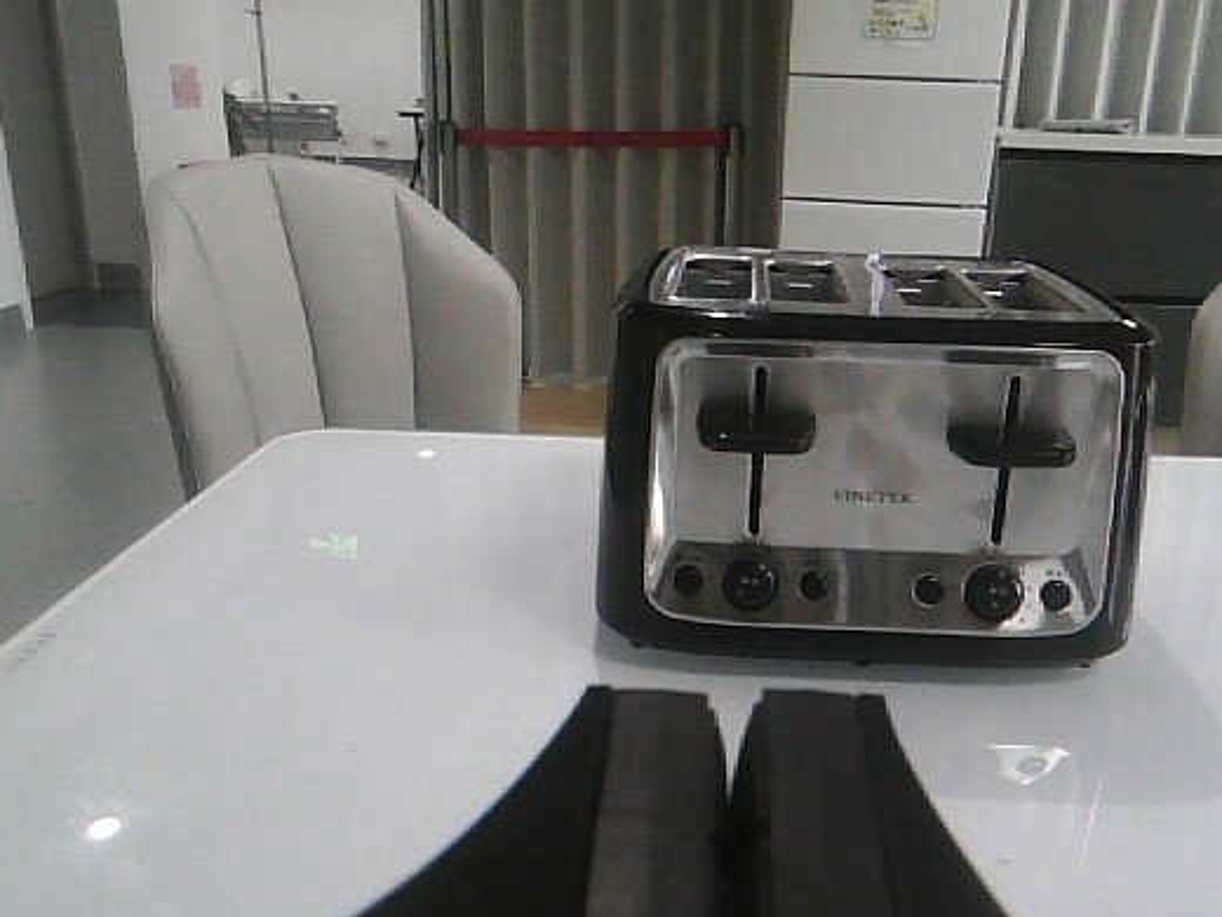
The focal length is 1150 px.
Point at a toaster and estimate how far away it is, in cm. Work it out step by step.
Location: (875, 483)
Edge pixels: (606, 444), (1145, 469)
Apparent span = √((1145 − 606)² + (469 − 444)²) = 540 px
Actual span ≈ 25.2 cm
Distance = focal length × actual span / apparent span = 1150 × 25.2 / 540 = 53.7 cm
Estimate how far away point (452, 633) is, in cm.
59.5
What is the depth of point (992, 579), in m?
0.545
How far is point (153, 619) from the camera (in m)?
0.597
